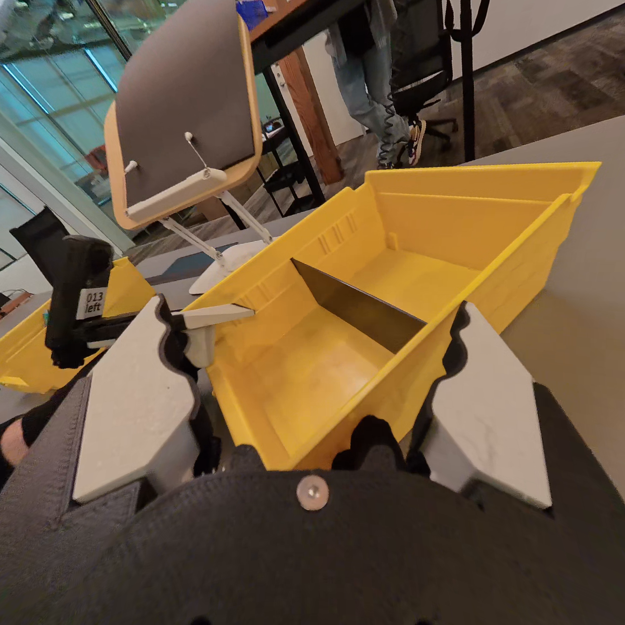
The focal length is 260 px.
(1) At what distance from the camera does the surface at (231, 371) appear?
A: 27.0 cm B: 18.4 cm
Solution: A
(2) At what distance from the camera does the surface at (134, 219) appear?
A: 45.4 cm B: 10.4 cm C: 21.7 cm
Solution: A
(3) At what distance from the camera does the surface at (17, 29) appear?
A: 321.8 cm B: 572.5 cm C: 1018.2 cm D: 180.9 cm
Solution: A
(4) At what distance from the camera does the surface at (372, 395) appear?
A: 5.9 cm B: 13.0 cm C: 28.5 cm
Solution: B
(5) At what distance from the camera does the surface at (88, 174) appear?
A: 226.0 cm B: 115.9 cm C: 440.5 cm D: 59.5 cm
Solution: C
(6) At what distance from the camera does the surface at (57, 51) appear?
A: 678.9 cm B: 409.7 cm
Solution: B
